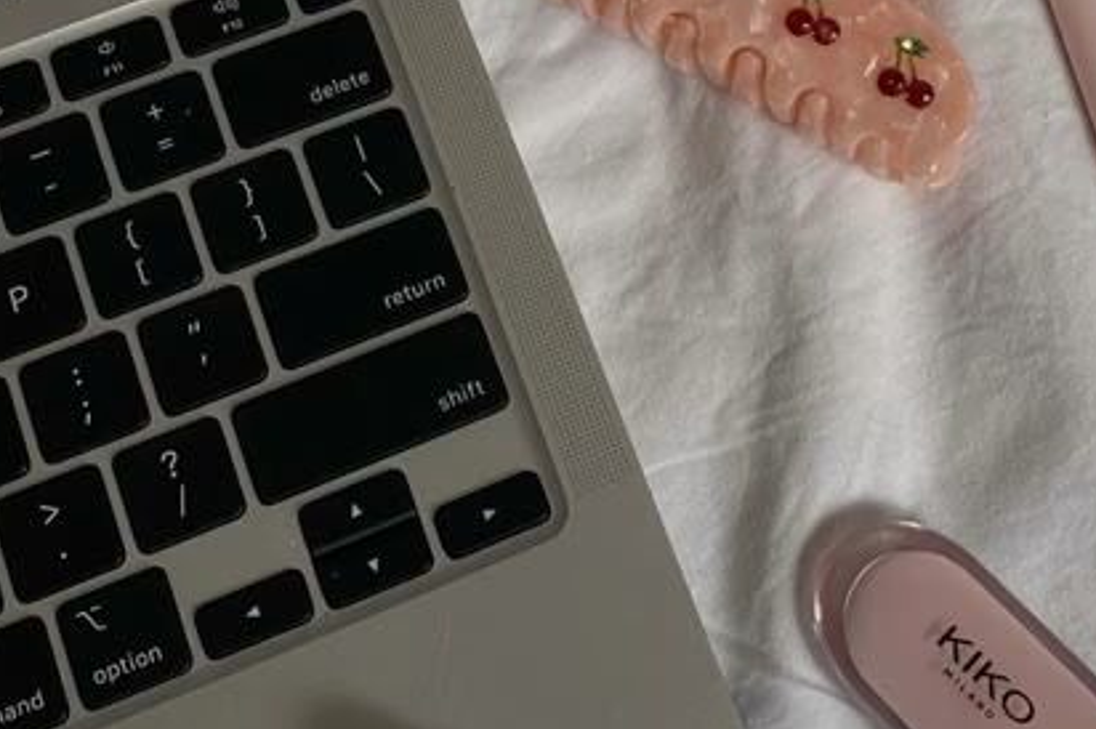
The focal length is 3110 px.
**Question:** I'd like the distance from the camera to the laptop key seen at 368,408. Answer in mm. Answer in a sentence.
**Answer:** The image puts the laptop key seen at 368,408 at a depth of 431 mm.

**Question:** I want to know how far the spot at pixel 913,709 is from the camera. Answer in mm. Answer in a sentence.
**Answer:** Relative to the camera, the spot at pixel 913,709 sits at a depth of 435 mm.

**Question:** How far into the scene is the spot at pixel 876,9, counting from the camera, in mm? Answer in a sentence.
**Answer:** The spot at pixel 876,9 is at a depth of 472 mm.

